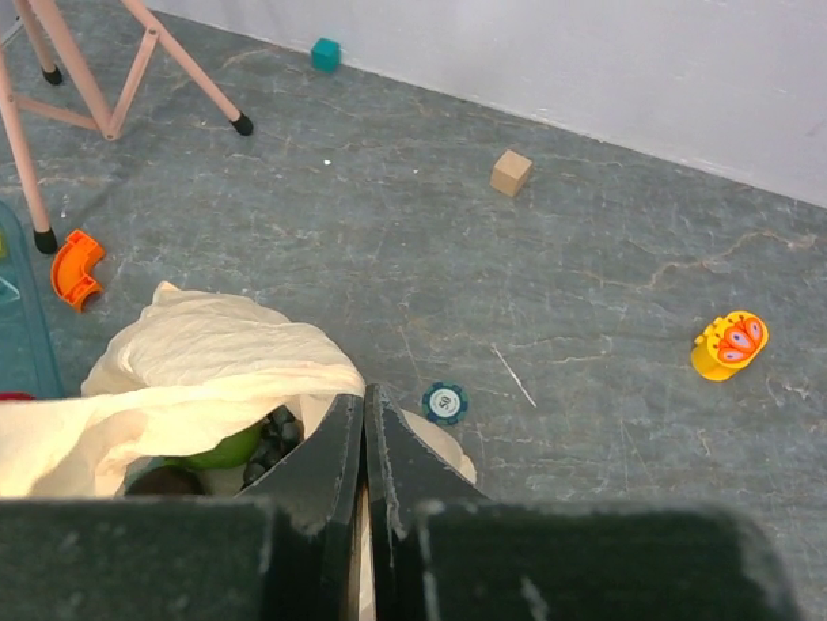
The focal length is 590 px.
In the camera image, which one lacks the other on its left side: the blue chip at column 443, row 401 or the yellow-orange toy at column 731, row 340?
the blue chip

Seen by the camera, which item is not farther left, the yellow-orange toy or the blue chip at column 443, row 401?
the yellow-orange toy

